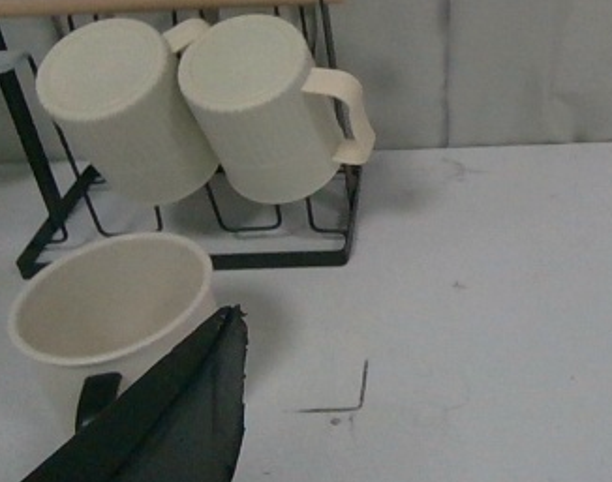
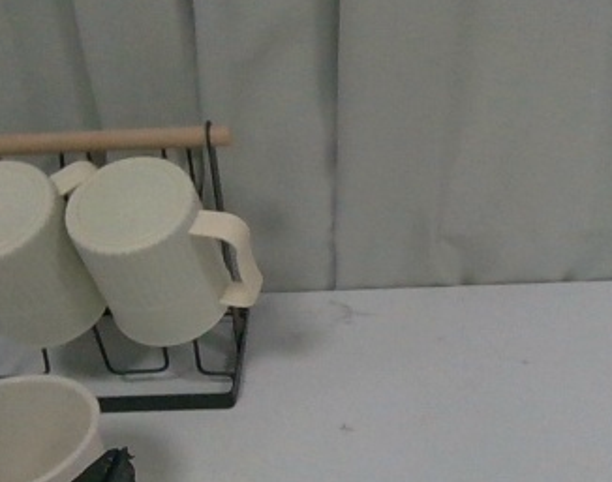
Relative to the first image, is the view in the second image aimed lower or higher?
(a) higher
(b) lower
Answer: a
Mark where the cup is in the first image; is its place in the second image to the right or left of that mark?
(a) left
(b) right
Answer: a
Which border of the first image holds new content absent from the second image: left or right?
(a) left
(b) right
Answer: a
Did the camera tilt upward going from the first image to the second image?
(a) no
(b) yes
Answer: b
